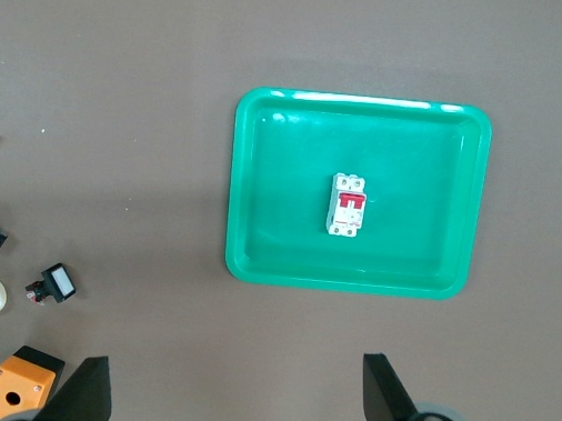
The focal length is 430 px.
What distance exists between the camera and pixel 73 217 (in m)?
0.604

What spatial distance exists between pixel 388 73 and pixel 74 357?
0.614 metres

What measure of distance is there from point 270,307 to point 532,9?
52.8cm

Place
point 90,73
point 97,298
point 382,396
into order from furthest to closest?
point 97,298 > point 90,73 > point 382,396

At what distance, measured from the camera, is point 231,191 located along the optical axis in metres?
0.582

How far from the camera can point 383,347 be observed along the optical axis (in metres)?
0.638

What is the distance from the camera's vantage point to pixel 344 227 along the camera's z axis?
1.809 ft

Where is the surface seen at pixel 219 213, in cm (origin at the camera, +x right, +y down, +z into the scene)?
(-8.7, 0.5, 60.4)

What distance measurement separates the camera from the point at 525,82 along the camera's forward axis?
573 mm

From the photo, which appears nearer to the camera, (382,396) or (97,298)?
(382,396)

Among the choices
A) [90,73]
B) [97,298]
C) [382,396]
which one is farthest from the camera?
[97,298]

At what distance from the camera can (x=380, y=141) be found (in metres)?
0.587

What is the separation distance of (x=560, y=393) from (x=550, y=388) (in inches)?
0.69

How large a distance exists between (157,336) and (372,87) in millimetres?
471

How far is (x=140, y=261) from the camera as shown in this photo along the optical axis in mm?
616

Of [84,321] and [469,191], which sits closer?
[469,191]

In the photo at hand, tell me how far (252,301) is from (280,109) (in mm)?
276

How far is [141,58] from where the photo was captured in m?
0.566

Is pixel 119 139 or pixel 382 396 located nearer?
pixel 382 396

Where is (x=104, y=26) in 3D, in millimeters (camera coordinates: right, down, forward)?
(-235, -246, 559)

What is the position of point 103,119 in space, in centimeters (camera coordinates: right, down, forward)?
(-24.4, -12.6, 58.0)

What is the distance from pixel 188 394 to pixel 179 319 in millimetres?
124

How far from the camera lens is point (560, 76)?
57.1cm
